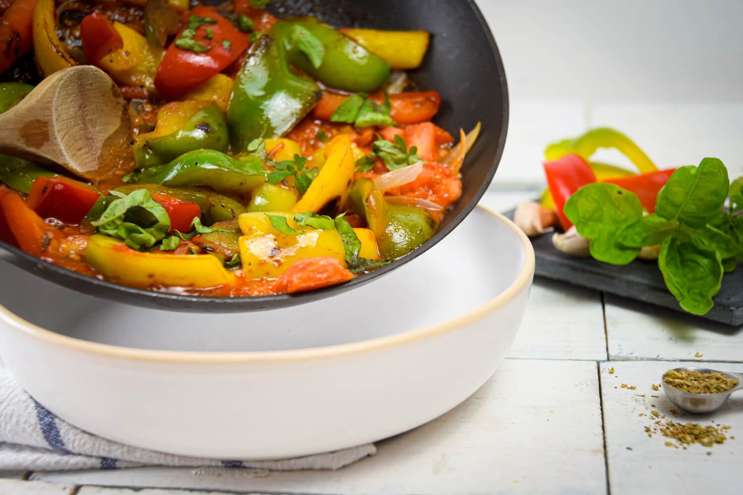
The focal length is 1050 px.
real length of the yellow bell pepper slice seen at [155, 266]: 2.5 in
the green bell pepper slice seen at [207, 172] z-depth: 19.8 in
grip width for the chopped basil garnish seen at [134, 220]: 1.0 in
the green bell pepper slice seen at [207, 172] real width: 0.7 in
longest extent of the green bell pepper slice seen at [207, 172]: 2.6 in
